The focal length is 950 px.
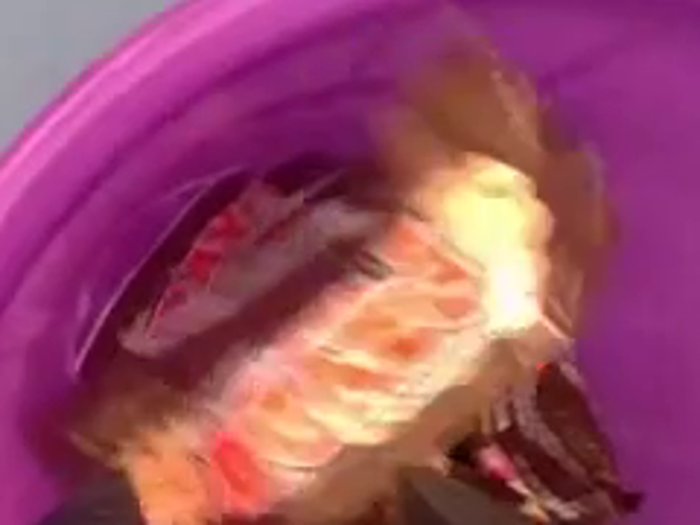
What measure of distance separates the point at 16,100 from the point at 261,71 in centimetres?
13.1

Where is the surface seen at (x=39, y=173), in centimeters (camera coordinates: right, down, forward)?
(-3.4, -1.0, 10.1)

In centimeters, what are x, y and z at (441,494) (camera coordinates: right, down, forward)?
(0.9, 2.3, 9.6)

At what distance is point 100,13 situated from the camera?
0.23 metres

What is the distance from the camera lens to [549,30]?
0.13m

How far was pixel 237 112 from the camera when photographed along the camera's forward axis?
4.62 inches

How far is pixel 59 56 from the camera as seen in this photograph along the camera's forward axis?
22.4 centimetres

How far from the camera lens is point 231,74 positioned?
0.11 metres

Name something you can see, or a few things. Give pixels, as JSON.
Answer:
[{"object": "shiny brown-orange wrapped candy", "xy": [354, 351]}]

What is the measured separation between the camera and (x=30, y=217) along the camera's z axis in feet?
0.34

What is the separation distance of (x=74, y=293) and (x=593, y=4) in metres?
0.07

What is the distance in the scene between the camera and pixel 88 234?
115mm

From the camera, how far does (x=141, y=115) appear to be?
106 millimetres

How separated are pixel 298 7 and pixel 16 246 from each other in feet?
0.13
